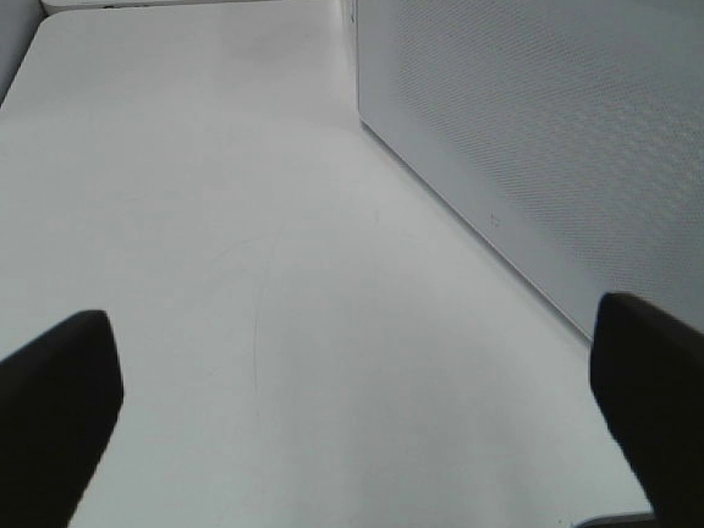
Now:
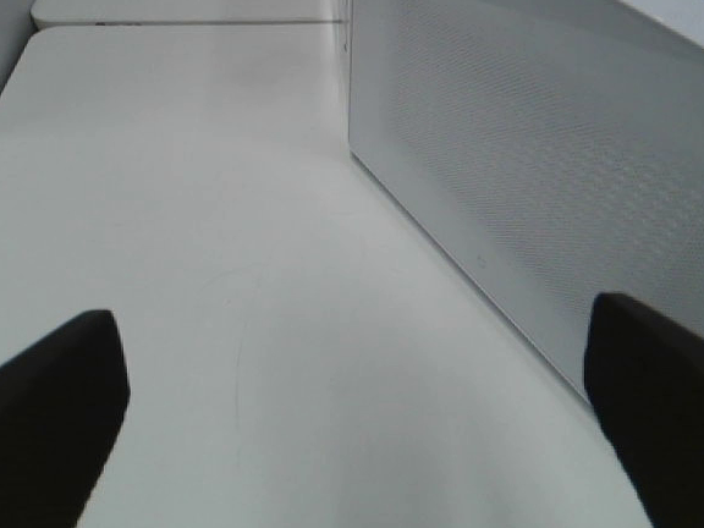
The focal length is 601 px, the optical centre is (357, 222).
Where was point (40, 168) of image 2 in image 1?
[54, 148]
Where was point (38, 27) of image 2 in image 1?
[48, 12]
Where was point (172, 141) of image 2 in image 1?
[184, 118]
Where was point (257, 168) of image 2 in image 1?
[269, 141]
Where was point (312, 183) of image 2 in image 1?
[324, 155]
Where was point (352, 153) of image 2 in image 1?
[362, 122]
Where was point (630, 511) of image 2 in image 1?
hidden
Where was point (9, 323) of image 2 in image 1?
[29, 298]
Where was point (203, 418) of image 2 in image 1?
[223, 385]
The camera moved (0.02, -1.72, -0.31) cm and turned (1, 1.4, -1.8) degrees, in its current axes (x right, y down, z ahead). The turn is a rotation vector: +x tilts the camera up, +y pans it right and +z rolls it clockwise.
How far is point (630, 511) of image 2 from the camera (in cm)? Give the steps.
Same point in image 1: hidden, so can't triangulate
Estimated depth ≈ 36.1 cm
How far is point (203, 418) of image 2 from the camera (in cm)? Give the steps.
Same point in image 1: (223, 385)
Lens distortion: small
Corrected for the turn = (223, 385) rotated by (-1, -1.4, 1.8) degrees = (202, 393)
Parallax in y = 393 − 418 = -25 px
Pixels from centre = 393 − 222 = 171 px
Depth = (focal length × move down − pixels from centre × move ahead) / parallax = (601 × (-1.72) − 171 × (-0.31)) / (-25) = (-1033.72 − (-53.01)) / (-25) = -980.71 / (-25) = 39.2 cm
